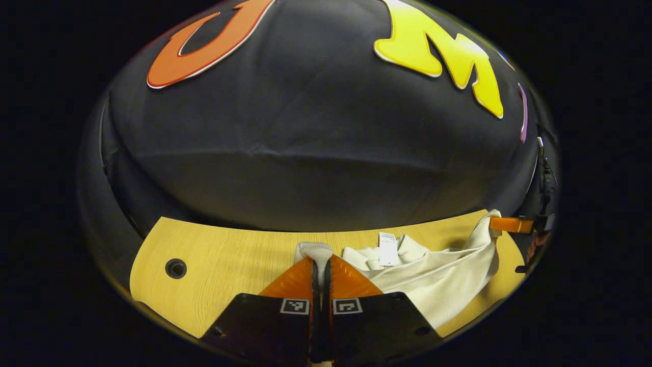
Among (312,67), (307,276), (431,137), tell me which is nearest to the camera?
(307,276)

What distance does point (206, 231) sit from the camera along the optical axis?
0.787ft

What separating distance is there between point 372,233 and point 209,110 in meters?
0.38

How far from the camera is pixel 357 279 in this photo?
3.84 inches

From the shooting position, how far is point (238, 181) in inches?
9.00

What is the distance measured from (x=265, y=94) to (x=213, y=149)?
4.69 inches

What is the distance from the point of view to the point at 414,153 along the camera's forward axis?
0.22 m

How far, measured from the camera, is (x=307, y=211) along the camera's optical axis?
0.27m

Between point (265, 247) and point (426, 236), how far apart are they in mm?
325

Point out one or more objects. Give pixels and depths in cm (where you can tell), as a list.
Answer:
- white tag (388, 248): 26.6 cm
- light wood-grain worktop (229, 260): 19.8 cm
- cream garment (438, 281)

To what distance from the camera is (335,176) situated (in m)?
0.23

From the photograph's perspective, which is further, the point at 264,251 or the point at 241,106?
the point at 264,251

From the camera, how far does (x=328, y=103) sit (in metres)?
0.18

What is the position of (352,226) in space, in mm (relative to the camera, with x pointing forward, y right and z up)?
(303, 53, -87)

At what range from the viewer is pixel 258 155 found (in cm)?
20.9

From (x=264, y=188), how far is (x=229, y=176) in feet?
0.20

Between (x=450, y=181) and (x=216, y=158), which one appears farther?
(x=450, y=181)

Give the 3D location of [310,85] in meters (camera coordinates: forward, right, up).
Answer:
(0.163, -0.018, 0.139)
